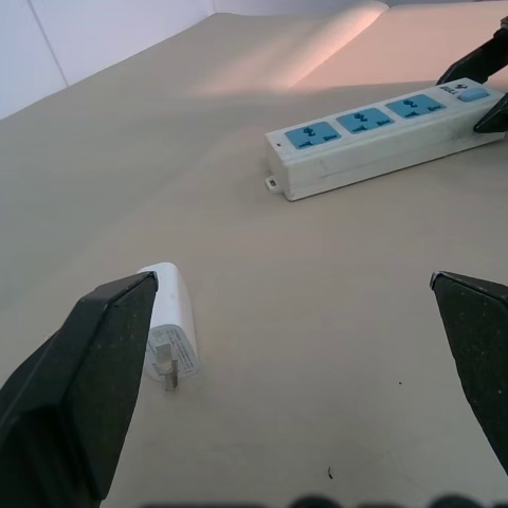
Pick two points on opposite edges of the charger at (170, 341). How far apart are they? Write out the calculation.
Real size ≈ 6.7 cm
Endpoints: (168, 262), (172, 387)
Size in the image = √((172 − 168)² + (387 − 262)²) = 125 px
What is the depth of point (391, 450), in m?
0.163
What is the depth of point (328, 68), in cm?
54.5
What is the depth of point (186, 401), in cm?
20.4
